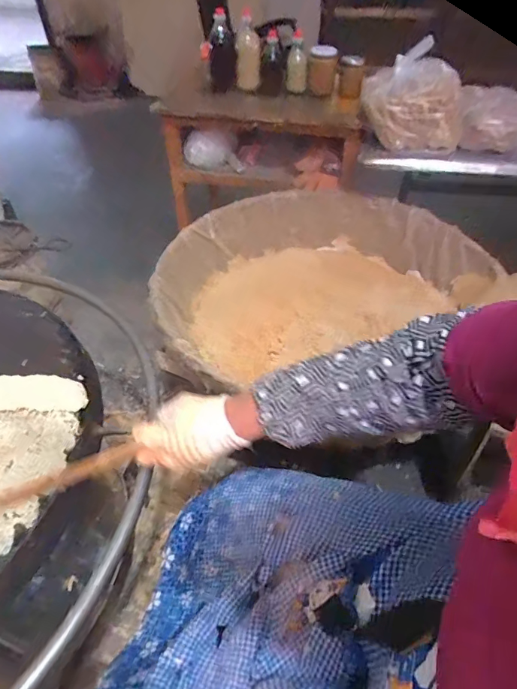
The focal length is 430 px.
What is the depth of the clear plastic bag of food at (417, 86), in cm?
91.5
